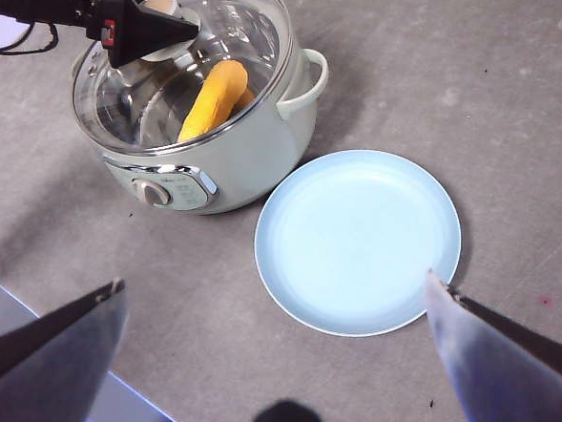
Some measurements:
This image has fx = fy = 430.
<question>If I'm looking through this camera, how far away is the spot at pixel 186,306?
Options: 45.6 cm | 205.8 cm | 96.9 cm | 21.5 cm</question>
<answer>45.6 cm</answer>
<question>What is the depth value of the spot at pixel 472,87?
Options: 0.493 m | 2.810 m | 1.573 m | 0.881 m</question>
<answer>0.493 m</answer>
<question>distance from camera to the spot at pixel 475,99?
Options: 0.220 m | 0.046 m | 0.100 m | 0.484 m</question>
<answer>0.484 m</answer>
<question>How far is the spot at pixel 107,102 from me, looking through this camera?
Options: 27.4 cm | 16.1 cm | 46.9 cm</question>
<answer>46.9 cm</answer>
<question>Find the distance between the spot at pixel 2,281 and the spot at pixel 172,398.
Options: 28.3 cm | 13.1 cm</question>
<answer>28.3 cm</answer>
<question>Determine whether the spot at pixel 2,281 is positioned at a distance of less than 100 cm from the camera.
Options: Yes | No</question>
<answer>Yes</answer>
